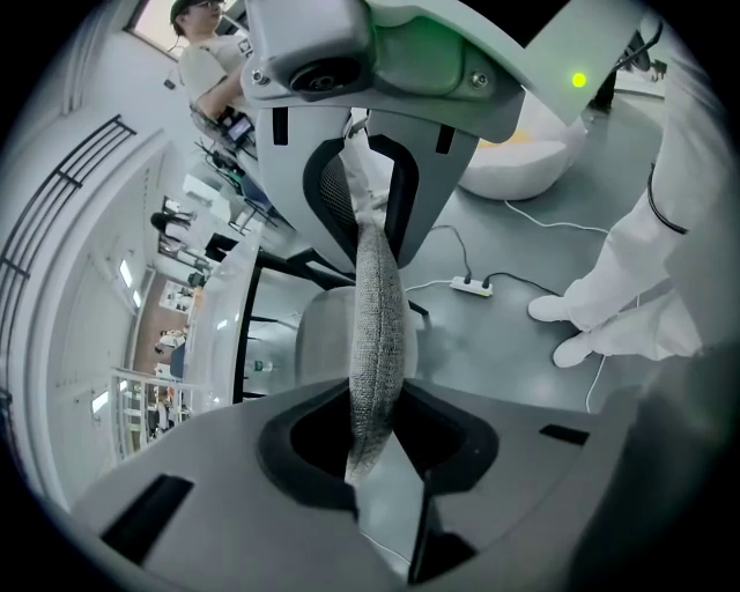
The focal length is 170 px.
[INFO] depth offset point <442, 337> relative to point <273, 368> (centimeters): -64.6
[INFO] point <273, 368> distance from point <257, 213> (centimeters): 261.0
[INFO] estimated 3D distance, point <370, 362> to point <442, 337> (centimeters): 77.4
